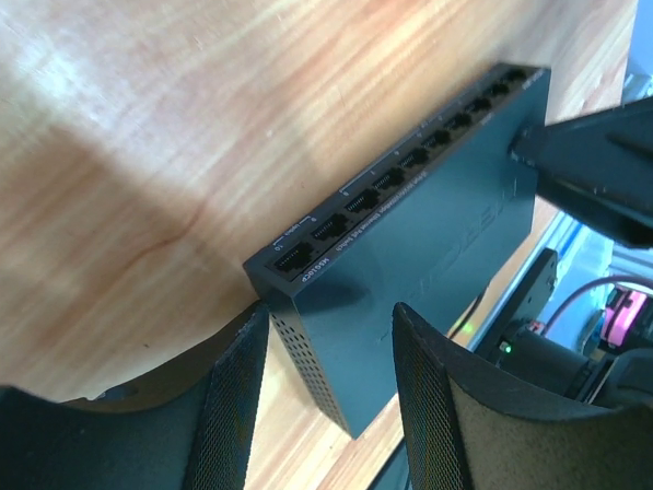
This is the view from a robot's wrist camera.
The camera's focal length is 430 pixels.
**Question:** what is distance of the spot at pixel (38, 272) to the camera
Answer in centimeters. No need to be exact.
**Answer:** 10 cm

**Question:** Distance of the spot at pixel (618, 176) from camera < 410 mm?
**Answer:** yes

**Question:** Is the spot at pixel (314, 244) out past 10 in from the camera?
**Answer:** no

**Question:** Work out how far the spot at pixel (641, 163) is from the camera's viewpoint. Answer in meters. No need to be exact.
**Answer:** 0.16 m

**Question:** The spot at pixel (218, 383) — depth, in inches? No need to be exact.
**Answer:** 3 in

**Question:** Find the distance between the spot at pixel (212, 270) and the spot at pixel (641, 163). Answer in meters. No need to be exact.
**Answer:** 0.17 m

